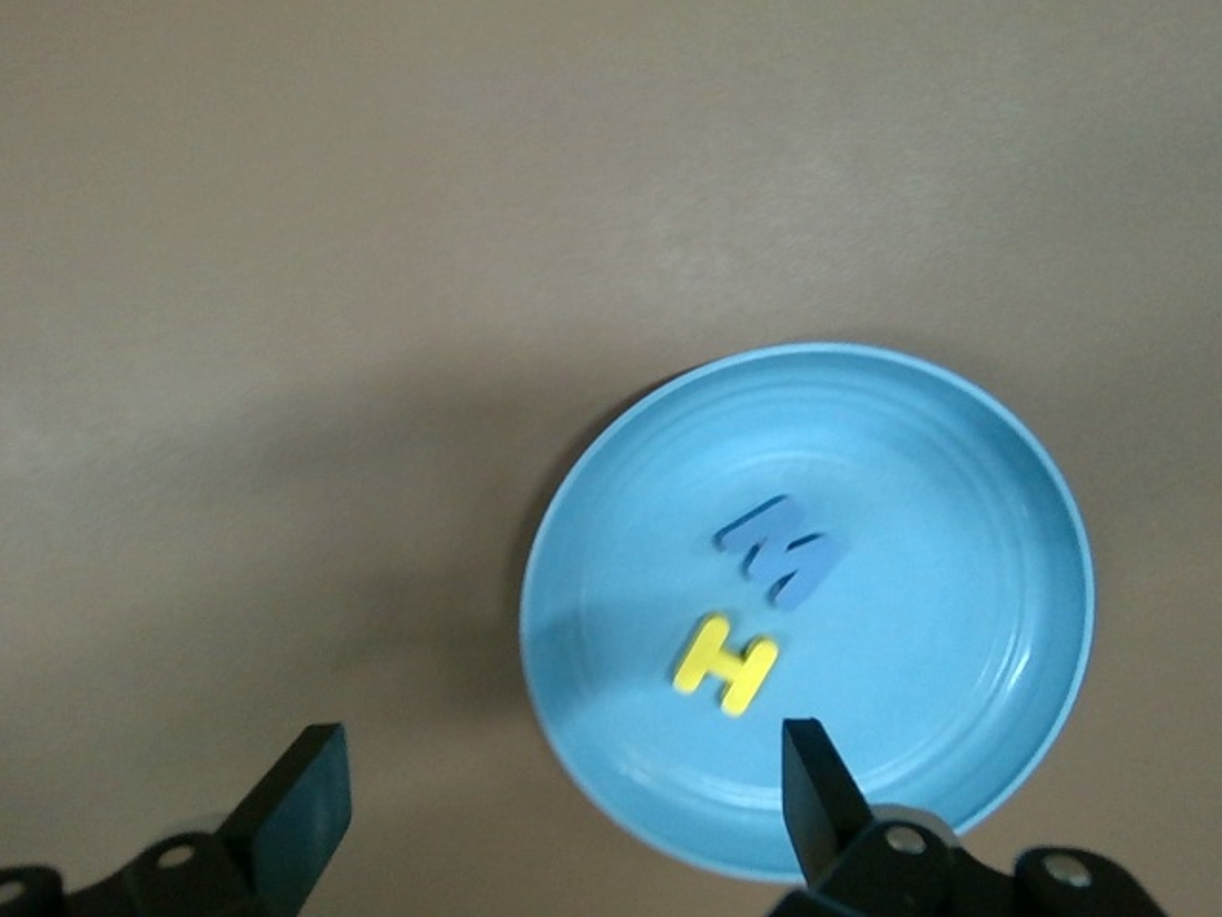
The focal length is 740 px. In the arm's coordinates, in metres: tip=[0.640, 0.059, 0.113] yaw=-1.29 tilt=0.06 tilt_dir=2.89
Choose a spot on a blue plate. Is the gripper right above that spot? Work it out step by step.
Blue plate: pixel (991, 574)
Spot straight below the gripper: (591, 576)
Error right in the picture ≈ 0.147 m
Error up in the picture ≈ -0.001 m
Picture right, in the arm's axes = (cos(yaw), sin(yaw)) = (cos(-1.29), sin(-1.29)) = (0.277, -0.961)
Picture up, in the arm's axes = (-sin(yaw), cos(yaw)) = (0.961, 0.277)
Move = error right × picture right + error up × picture up = 0.147 × (0.277, -0.961) + (-0.001) × (0.961, 0.277) = (0.040, -0.142) m
Target = tip + move = (0.640, 0.059) + (0.040, -0.142) = (0.680, -0.083) m
Distance to move = √(0.040² + (-0.142)²) = 0.148 m
Lined up (within 0.02 m)? 0.148 ≥ 0.02, so no
